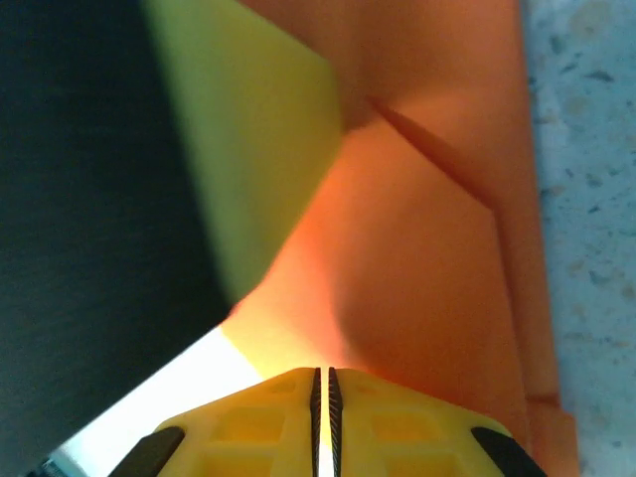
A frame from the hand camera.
Tell me the distance from the camera to point column 383, row 93. Measure in cm.
7.0cm
Where along the depth axis is point column 390, row 107, counting from the camera (cm)?
7.0cm
How far into the scene is point column 368, row 142, counting from the camera (cm)?
7.5cm
At what distance from the camera does point column 423, row 360 appear (cm)?
8.6cm
